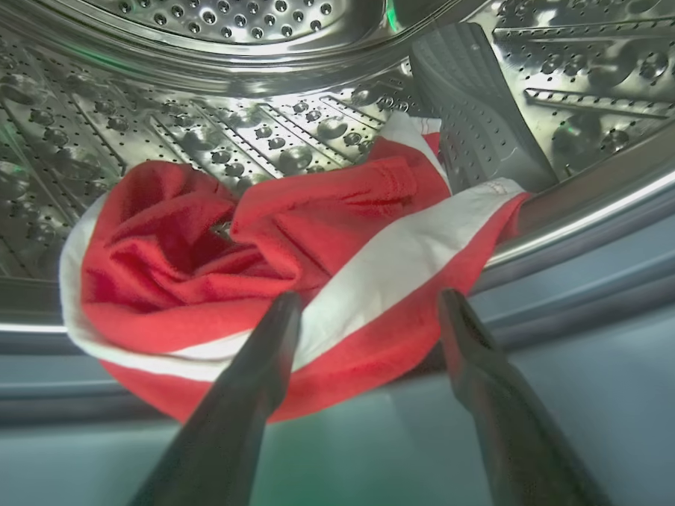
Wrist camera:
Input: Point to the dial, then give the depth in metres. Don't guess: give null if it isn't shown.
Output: null
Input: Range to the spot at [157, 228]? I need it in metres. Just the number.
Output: 0.132
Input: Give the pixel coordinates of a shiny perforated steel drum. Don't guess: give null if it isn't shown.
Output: [227, 9]
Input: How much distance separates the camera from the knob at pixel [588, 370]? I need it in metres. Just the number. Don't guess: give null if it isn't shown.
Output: null
